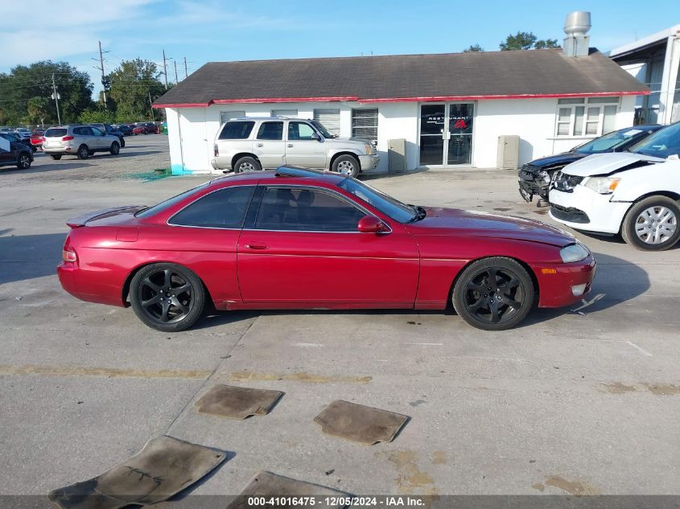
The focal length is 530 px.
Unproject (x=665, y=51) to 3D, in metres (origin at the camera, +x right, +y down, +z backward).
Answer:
(13.54, -8.42, -22.00)

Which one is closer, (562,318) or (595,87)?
(562,318)

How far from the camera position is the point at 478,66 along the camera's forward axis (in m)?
21.0

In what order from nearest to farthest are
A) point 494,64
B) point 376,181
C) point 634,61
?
point 376,181 → point 494,64 → point 634,61

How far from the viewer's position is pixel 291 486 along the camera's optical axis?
112 inches

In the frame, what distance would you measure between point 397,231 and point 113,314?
3140mm

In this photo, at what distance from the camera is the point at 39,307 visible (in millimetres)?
5848

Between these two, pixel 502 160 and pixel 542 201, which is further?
pixel 502 160

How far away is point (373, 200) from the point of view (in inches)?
204

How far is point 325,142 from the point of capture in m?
15.7

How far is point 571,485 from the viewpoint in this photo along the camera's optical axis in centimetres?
283

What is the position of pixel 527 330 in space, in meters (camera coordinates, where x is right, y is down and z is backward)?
(1.73, 0.70, -4.88)

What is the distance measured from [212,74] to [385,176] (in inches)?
367

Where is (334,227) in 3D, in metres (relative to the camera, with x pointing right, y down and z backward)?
(-0.05, -0.25, -4.85)

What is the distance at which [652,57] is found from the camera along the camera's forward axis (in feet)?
88.7

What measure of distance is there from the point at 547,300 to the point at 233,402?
9.58 feet

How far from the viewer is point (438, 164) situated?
19.5 metres

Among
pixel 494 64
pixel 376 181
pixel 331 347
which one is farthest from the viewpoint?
pixel 494 64

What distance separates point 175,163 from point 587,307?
17874mm

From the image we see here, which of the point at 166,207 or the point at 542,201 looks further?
the point at 542,201

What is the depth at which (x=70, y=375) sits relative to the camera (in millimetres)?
4199

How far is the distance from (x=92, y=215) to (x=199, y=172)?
49.4 ft

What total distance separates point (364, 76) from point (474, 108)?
15.4 ft
